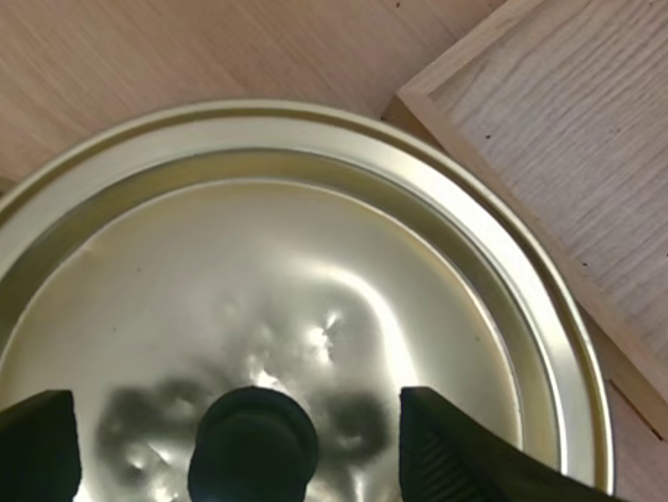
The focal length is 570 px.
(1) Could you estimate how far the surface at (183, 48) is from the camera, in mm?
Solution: The surface at (183, 48) sits about 217mm away.
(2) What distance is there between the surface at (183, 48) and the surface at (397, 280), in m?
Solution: Close to 0.135m.
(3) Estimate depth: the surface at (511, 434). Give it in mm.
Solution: Roughly 141mm.
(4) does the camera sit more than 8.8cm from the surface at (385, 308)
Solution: yes
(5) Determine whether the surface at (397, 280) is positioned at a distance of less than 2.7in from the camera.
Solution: no
